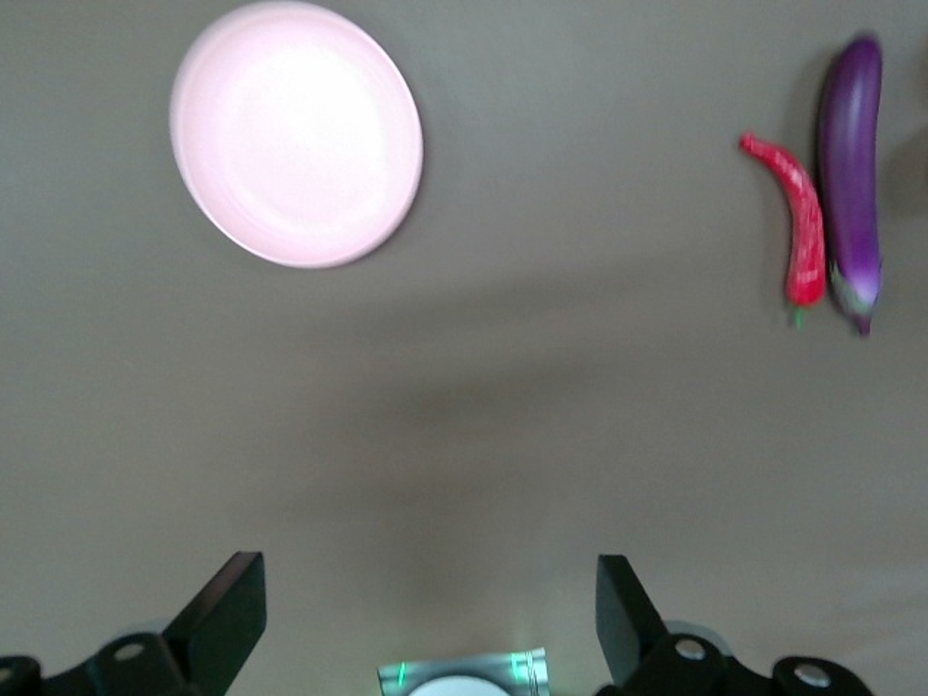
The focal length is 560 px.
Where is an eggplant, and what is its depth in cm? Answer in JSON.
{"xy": [851, 166], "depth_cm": 45.2}
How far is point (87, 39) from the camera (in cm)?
44.8
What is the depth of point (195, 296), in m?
0.51
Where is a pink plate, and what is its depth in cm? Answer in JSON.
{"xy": [297, 134], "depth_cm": 46.5}
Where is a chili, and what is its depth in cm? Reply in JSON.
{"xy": [796, 221], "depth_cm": 48.0}
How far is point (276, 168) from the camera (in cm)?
47.3
